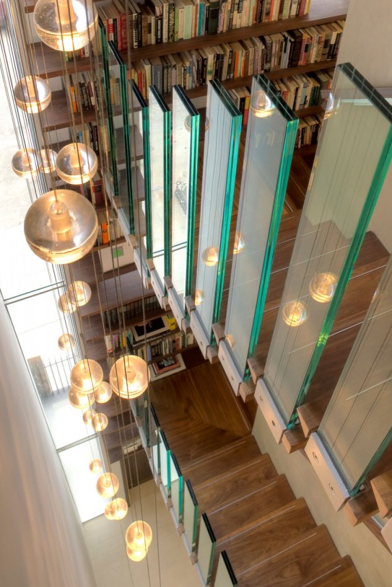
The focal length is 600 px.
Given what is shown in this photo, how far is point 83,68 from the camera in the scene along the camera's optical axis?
11.7 ft

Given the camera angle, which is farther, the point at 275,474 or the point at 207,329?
the point at 275,474

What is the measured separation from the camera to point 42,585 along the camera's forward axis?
1689 millimetres

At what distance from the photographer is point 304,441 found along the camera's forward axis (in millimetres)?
2664

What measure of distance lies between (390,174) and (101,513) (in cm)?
481

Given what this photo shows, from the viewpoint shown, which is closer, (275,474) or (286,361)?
(286,361)

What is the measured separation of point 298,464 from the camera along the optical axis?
15.7ft

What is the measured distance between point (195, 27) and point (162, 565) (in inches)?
188

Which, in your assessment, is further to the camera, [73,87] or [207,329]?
[73,87]

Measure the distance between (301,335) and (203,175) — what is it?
2.58 feet

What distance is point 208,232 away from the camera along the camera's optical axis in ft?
9.05

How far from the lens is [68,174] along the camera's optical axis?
7.16 feet

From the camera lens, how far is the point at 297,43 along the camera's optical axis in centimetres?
420

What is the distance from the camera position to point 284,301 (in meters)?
2.35

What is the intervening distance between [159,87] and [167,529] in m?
4.25

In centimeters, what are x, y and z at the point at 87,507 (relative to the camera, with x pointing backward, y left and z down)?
(-645, 111, 221)

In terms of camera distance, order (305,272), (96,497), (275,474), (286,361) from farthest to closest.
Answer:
(96,497) > (275,474) > (286,361) > (305,272)

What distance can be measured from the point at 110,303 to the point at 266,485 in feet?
6.48

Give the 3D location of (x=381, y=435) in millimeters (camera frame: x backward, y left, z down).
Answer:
(-2029, -628, 478)

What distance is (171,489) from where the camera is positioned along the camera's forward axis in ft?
15.9

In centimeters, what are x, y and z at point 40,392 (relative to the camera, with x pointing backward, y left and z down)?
(-628, 157, 100)

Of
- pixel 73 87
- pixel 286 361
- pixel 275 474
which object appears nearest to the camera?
pixel 286 361

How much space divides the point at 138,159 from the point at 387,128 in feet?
7.13
